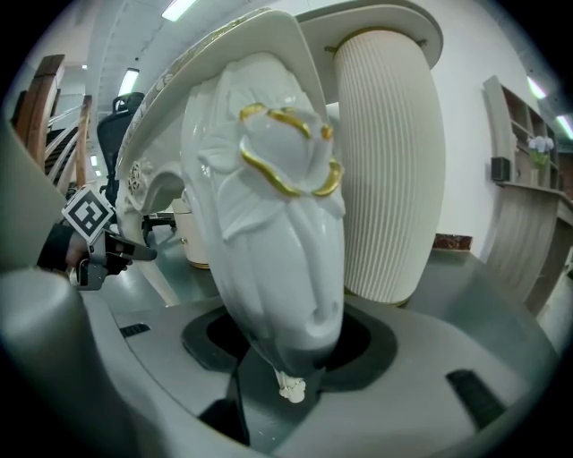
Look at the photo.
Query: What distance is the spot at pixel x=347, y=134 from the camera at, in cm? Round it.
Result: 19 cm
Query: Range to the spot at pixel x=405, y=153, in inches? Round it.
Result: 6 in
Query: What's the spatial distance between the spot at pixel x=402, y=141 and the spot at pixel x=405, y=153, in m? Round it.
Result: 0.02 m
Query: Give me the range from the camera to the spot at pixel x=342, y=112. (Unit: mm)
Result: 184 mm
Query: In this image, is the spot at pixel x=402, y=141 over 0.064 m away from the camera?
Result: yes
